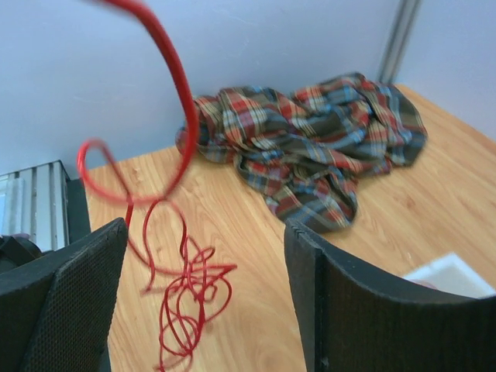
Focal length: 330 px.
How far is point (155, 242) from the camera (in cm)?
47.7
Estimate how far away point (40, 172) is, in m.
0.59
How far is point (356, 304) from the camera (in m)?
0.07
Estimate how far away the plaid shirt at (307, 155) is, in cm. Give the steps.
Physical size: about 33.1 cm
Opposite edges: (234, 164), (424, 142)
Apparent size = sqrt((424 - 234)^2 + (164 - 142)^2) = 191 px
Distance = focal length * physical size / apparent size = 330 * 33.1 / 191 = 57.2 cm
